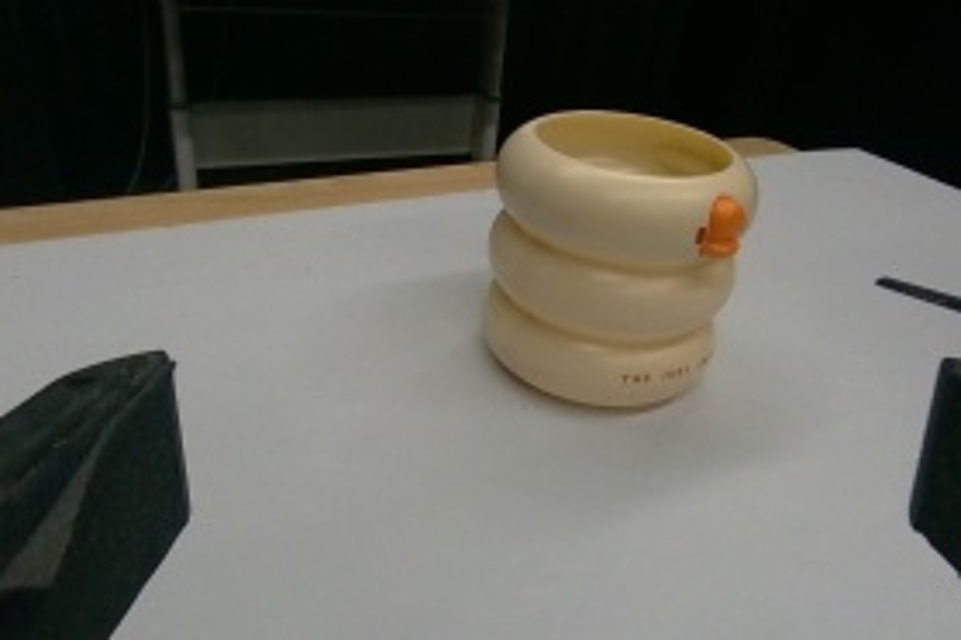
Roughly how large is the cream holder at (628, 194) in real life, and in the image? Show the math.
Physical span ≈ 9.5 cm
Opposite edges: (489, 247), (732, 271)
Span in the image = sqrt((732 - 489)^2 + (271 - 247)^2) = 244 px
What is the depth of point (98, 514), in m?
0.070
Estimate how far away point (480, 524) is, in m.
0.248
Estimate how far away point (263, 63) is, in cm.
162.0
